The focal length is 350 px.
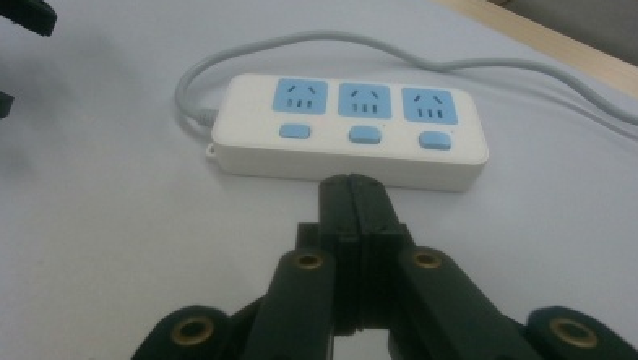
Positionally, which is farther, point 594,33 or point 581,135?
point 594,33

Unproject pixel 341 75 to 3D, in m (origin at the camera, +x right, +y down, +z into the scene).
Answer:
(0.019, -0.089, 0.301)

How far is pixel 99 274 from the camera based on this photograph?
0.185 meters

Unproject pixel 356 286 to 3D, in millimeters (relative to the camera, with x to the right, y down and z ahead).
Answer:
(9, 25, 82)

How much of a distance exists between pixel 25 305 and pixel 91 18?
0.941ft

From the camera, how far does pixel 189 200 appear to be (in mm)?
216

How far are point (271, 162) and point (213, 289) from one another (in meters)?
0.080

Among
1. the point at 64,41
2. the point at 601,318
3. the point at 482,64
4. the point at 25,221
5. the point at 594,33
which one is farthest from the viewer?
the point at 594,33

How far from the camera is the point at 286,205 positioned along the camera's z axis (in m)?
0.216

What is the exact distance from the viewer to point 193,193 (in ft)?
0.718

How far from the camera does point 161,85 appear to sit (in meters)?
0.283

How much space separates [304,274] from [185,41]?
0.316m

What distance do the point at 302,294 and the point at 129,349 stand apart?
14.4cm

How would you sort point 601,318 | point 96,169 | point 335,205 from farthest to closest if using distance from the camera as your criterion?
1. point 96,169
2. point 601,318
3. point 335,205

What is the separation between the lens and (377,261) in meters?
0.082

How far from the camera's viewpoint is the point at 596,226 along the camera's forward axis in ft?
0.710

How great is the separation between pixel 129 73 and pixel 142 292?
7.70 inches

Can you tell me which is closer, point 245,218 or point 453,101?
point 245,218

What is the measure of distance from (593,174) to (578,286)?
93 millimetres

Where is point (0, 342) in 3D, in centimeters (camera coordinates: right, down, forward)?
(-14.9, 7.6, 16.3)

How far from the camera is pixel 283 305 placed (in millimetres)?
60

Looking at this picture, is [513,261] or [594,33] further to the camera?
[594,33]

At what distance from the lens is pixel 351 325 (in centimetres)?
8.2
